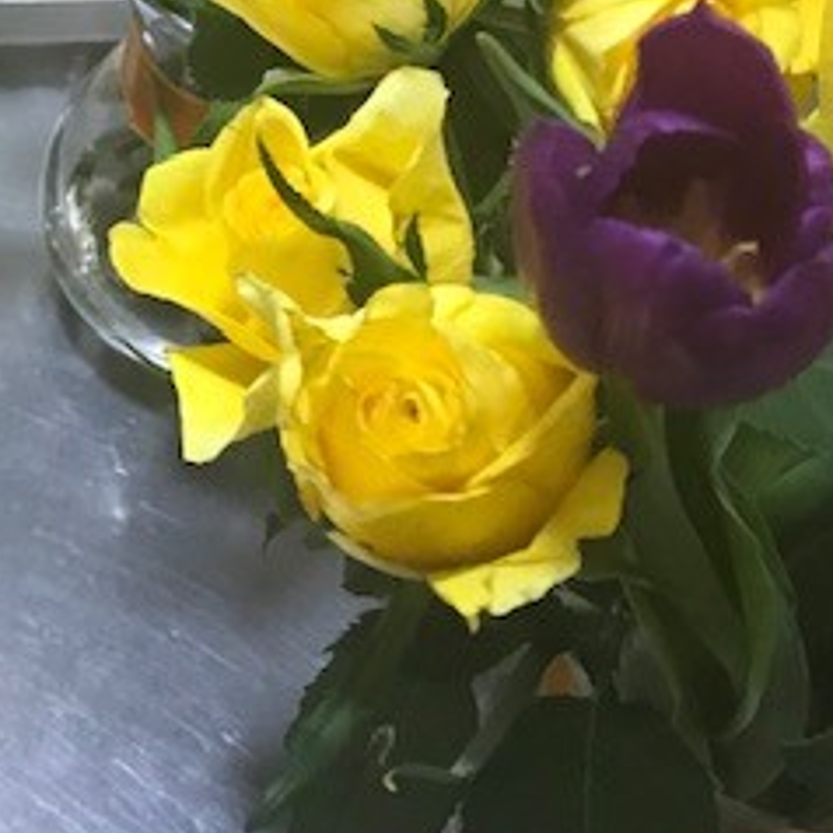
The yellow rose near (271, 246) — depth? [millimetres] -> About 516mm
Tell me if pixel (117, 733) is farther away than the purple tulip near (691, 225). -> Yes
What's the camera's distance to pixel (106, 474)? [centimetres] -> About 79.5cm
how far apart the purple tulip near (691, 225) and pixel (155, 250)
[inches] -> About 3.9in
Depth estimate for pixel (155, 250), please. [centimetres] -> About 53.1cm
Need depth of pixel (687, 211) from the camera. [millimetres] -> About 465mm
